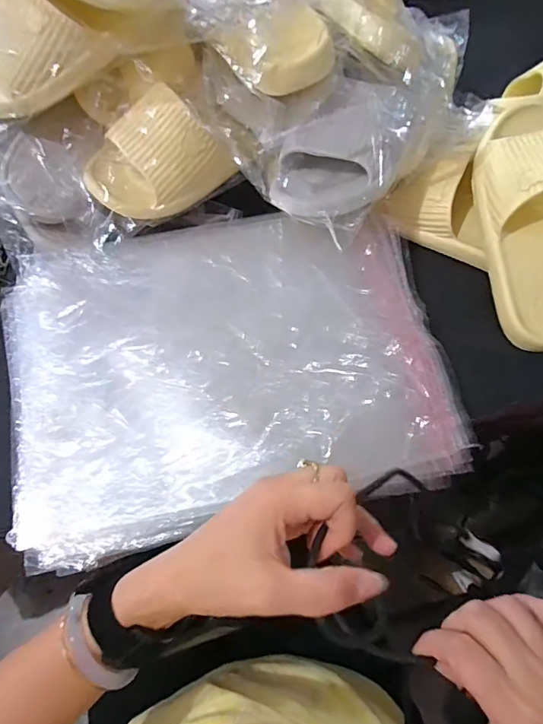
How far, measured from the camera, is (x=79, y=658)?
0.238m

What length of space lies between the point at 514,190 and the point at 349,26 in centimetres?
22.3

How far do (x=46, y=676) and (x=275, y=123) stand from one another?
1.473ft

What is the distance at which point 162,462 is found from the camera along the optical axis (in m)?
0.378

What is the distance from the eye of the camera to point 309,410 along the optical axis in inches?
15.43

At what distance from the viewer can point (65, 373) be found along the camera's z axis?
1.377 ft

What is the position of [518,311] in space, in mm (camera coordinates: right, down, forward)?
(253, -49, 470)

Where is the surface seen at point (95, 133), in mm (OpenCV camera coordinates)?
(-183, -233, 469)

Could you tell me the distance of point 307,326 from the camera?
1.486 feet

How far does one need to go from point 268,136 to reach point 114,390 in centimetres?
26.6

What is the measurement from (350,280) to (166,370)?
209mm

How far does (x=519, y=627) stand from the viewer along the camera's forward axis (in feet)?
0.806

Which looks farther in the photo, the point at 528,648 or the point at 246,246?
the point at 246,246

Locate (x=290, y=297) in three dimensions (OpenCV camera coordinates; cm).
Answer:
(1.9, -6.4, 46.5)

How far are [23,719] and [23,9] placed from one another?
1.881ft

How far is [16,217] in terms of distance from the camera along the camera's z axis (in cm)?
49.6

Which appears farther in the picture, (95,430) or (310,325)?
(310,325)

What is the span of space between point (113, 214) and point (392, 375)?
327mm

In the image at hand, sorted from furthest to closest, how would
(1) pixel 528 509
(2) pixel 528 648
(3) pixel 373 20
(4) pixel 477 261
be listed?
(1) pixel 528 509 → (4) pixel 477 261 → (3) pixel 373 20 → (2) pixel 528 648

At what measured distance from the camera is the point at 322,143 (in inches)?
17.38

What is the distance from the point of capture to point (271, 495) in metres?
0.228

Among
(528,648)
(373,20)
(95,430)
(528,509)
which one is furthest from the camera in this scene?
(528,509)

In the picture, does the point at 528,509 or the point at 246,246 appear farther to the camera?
the point at 528,509
